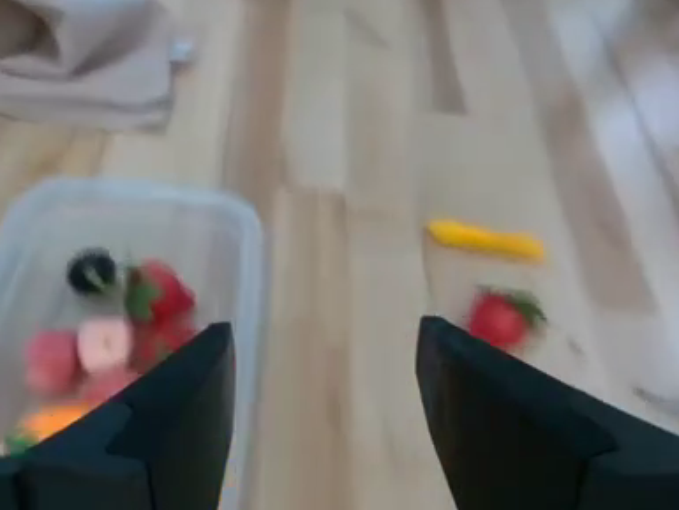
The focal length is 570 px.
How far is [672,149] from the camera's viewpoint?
0.431 m

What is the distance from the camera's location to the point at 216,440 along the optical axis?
0.276 ft

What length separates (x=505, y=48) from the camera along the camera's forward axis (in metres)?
0.473

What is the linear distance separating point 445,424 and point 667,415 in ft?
0.881

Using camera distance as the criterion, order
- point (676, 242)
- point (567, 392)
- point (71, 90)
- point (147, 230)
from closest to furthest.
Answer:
point (567, 392) < point (147, 230) < point (71, 90) < point (676, 242)

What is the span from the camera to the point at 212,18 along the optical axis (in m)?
0.444

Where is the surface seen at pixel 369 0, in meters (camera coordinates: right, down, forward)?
(0.024, -0.216, 0.487)

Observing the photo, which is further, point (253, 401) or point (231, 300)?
point (231, 300)

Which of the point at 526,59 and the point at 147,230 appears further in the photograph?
the point at 526,59

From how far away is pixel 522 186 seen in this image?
38.9 cm

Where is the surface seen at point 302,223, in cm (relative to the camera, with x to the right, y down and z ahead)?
(-2.3, -1.9, 34.4)

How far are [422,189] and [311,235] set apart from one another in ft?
0.271

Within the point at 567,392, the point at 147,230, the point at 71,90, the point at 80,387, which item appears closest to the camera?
the point at 567,392

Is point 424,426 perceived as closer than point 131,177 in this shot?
Yes

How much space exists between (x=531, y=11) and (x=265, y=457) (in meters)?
0.439

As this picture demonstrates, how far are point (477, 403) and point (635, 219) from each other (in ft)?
1.148

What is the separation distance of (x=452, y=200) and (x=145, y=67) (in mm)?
227

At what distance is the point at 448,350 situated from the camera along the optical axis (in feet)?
0.305

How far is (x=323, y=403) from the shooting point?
28.4 cm

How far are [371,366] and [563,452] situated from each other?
238mm

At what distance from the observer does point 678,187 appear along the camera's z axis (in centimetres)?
40.9

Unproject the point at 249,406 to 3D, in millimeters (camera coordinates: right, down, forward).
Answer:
(-44, 73, 273)

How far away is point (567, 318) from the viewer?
1.101 feet
